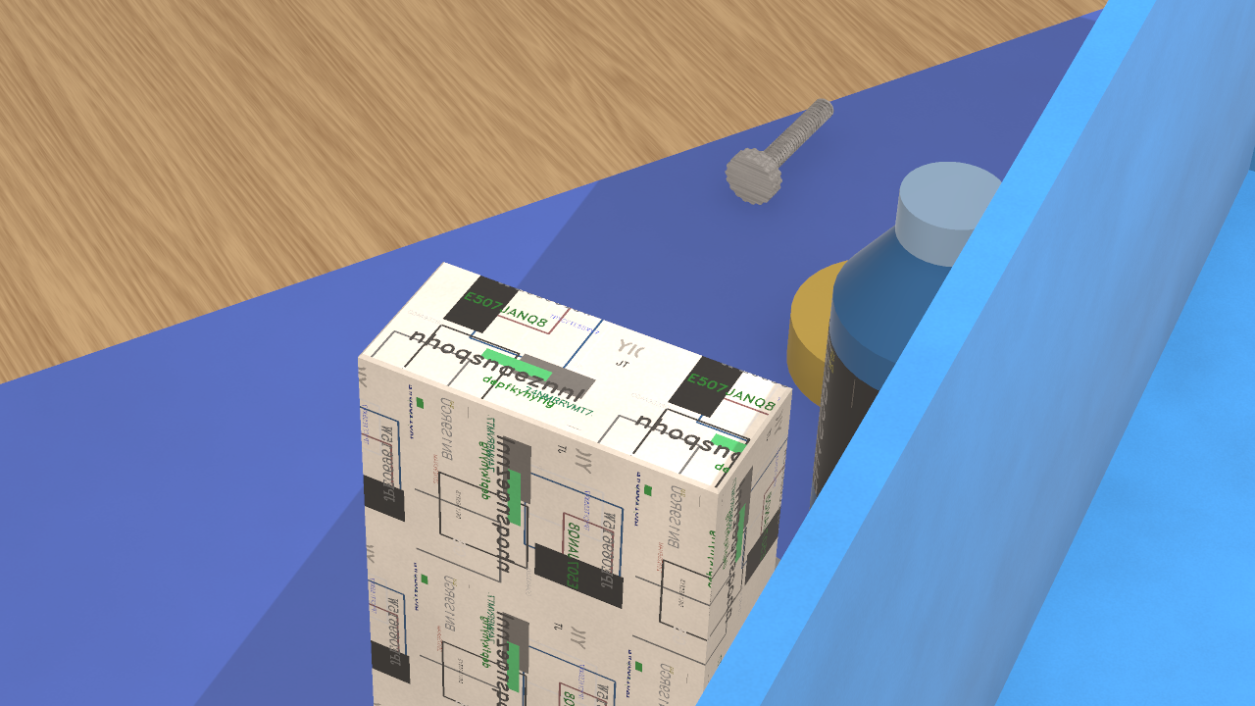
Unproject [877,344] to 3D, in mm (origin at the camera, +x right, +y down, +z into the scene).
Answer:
(69, -2, 745)

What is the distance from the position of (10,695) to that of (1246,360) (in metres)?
0.403

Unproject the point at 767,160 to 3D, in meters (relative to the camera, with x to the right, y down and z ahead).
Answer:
(0.048, -0.066, 0.921)

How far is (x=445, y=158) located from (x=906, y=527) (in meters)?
1.765

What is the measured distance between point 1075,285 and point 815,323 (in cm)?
20.2

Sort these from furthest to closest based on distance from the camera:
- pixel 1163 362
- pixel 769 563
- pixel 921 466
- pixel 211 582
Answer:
pixel 1163 362 > pixel 211 582 > pixel 769 563 > pixel 921 466

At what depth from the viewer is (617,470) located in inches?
22.77

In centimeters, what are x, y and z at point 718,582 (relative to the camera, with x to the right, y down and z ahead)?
(2.0, 5.0, 59.1)

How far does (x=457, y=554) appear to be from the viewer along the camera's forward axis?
0.622 m

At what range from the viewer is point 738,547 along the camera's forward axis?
0.596 m

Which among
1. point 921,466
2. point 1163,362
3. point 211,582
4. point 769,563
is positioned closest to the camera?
point 921,466

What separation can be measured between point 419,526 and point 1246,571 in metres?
0.296

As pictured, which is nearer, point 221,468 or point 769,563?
point 769,563

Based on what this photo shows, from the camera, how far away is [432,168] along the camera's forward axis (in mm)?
2282

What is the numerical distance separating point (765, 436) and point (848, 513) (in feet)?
0.253

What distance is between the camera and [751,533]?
1.976 ft

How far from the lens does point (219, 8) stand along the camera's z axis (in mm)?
2447

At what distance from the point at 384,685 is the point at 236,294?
1.513 meters

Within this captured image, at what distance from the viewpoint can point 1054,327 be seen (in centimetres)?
65.2

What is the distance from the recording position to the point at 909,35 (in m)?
2.450

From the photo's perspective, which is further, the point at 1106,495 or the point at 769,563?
the point at 1106,495

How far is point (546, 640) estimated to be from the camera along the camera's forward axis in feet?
2.052
